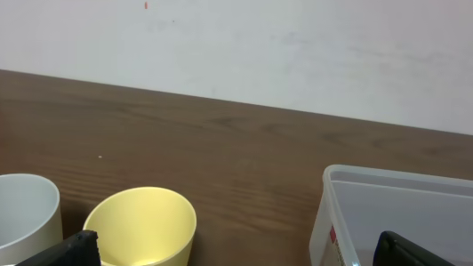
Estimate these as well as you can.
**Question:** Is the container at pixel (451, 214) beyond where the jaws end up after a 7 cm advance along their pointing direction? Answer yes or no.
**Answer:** Yes

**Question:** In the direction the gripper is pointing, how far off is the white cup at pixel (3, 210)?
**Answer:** 11.7 cm.

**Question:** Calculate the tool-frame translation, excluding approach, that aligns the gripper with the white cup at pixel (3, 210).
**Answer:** The gripper should go 18.9 cm to the left and 7.9 cm down.

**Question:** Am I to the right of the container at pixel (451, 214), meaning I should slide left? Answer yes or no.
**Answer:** No

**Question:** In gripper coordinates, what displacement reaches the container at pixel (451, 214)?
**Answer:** In the gripper frame, the offset from the fingertips to the container at pixel (451, 214) is 22.3 cm to the right, 11.9 cm down and 16.1 cm forward.

